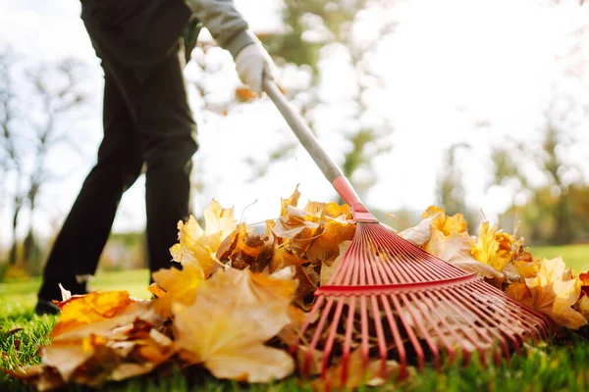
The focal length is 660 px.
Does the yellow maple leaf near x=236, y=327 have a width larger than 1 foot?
No
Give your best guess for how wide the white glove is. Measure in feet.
The white glove: about 0.4 feet.
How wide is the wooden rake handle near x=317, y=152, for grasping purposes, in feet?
About 0.1 feet, judging by the image.
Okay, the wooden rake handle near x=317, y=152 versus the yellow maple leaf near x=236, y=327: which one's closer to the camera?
Closer: the yellow maple leaf
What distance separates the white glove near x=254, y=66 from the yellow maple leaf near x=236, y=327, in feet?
Estimated: 2.7 feet.
